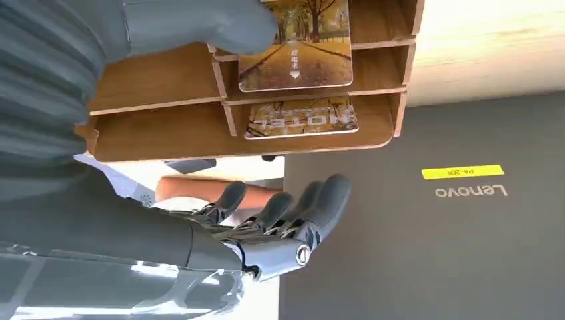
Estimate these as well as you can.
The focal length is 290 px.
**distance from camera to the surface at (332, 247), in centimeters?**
25.8 cm.

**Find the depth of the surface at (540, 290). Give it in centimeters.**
20.7 cm.

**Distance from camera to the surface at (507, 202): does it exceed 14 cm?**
Yes.

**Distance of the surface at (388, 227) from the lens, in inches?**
10.2 in.

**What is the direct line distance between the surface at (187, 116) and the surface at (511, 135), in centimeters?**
31.3 cm.

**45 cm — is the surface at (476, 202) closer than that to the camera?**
Yes.

